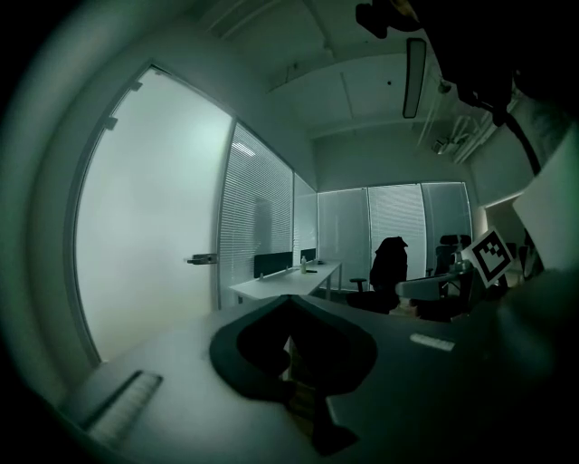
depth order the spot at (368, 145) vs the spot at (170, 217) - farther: the spot at (368, 145)
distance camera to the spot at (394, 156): 233 cm
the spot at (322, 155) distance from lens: 306 cm
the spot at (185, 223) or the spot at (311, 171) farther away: the spot at (311, 171)
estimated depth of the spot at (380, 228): 247 cm
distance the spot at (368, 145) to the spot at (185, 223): 363 cm
